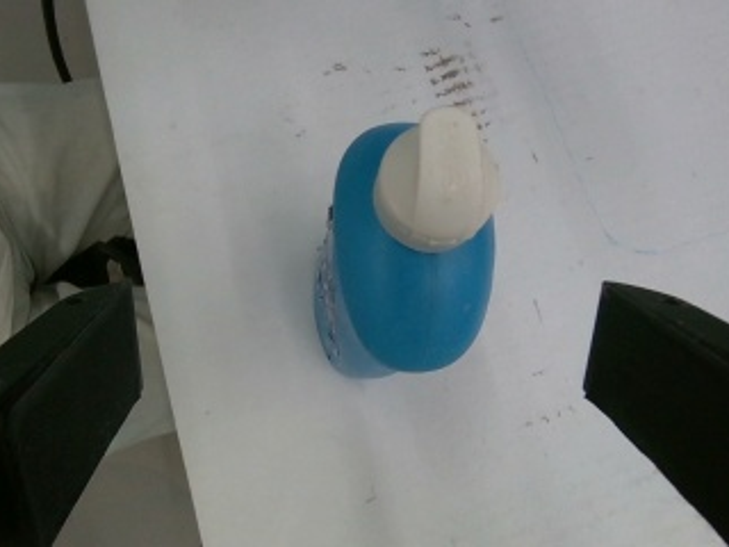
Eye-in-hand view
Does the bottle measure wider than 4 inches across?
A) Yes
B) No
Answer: B
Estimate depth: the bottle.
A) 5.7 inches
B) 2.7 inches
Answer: A
